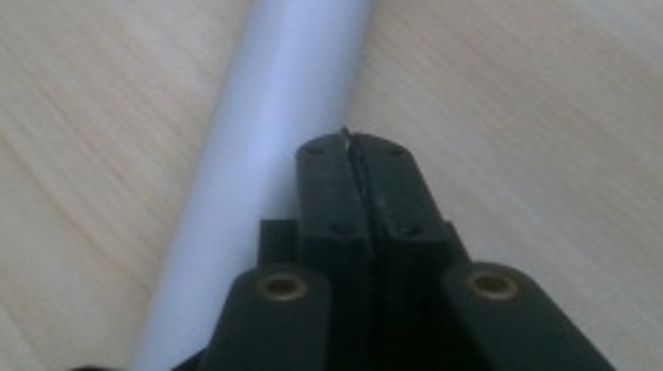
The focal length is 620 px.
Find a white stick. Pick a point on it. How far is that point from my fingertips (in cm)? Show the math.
Where the fingertips would meet: pixel (339, 178), depth ≈ 11.2 cm
White stick: pixel (284, 95), depth ≈ 11.3 cm
Forward = object depth − fingertip depth = 11.3 − 11.2 = 0.1 cm
Right of the fingertips ≈ -1.0 cm
Down from the fingertips ≈ -1.5 cm
Straight-line distance = √(forward² + right² + down²) = √(0.1² + (-1.0)² + (-1.5)²) = 1.8 cm
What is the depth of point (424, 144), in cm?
13.7
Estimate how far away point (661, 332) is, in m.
0.124
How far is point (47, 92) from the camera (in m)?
0.138
